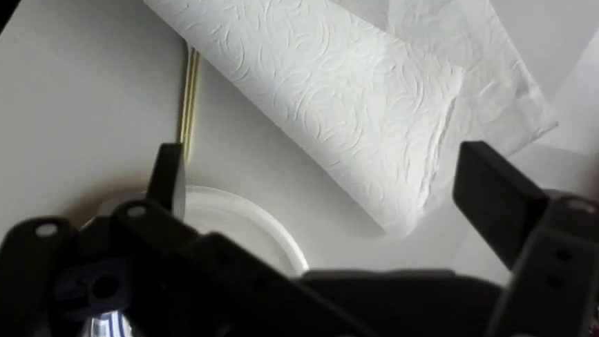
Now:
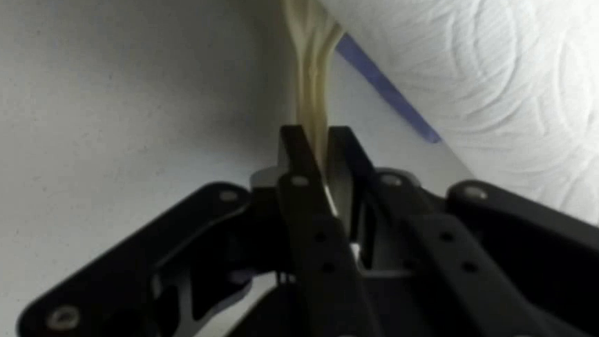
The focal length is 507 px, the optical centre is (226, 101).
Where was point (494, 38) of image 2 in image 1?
[235, 44]
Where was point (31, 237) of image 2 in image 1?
[71, 133]
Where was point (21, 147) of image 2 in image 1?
[65, 94]
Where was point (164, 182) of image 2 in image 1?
[127, 107]
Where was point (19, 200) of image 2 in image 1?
[65, 117]
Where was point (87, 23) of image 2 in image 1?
[91, 40]
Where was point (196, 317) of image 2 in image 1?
on the gripper
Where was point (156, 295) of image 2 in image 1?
on the gripper
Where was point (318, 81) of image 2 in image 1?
[190, 61]
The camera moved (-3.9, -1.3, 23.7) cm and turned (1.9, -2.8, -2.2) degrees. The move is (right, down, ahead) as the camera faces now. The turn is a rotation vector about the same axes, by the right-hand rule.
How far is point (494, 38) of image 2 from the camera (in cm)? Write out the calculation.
In image 1: (235, 44)
Lens distortion: small
Corrected for the turn = (235, 44) rotated by (-1.9, 2.8, 2.2) degrees = (262, 62)
Disparity in x = 262 - 494 = -232 px
Pixels from centre = 262 - 226 = 36 px
Depth = (focal length · move right - pixels from centre · move ahead) / disparity = (507 · (-3.9) - 36 · 23.7) / (-232) = (-1977.3 - 853.2) / (-232) = -2830.5 / (-232) = 12.2 cm
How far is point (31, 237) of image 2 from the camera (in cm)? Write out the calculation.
In image 1: (71, 133)
Lens distortion: small
Corrected for the turn = (71, 133) rotated by (-1.9, 2.8, 2.2) degrees = (96, 144)
Disparity in y = 144 - 237 = -93 px
Pixels from centre = 144 - 101 = 43 px
Depth = (focal length · move down - pixels from centre · move ahead) / disparity = (507 · (-1.3) - 43 · 23.7) / (-93) = (-659.1 - 1019.1) / (-93) = -1678.2 / (-93) = 18.0 cm
